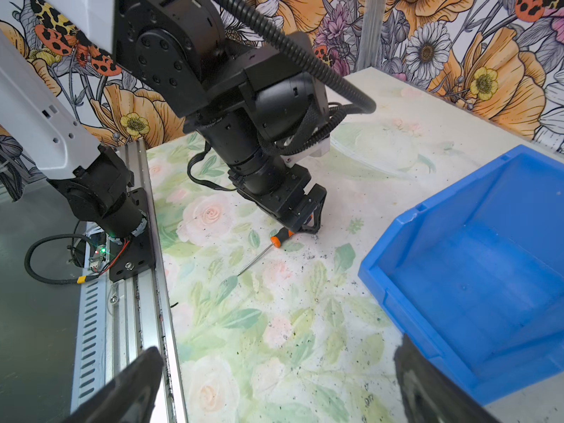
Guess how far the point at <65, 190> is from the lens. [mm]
Roughly 320mm from the viewpoint.

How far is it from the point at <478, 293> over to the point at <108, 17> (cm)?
Best guess: 45.7cm.

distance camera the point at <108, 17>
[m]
Maybe 0.172m.

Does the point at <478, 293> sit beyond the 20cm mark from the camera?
yes

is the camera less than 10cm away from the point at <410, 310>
no

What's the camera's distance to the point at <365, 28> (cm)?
It's roughly 75.7cm from the lens.

